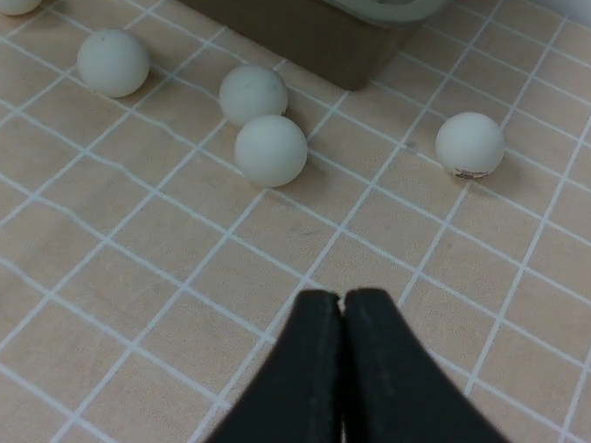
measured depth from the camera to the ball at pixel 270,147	42.1 cm
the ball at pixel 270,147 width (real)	3.9 cm
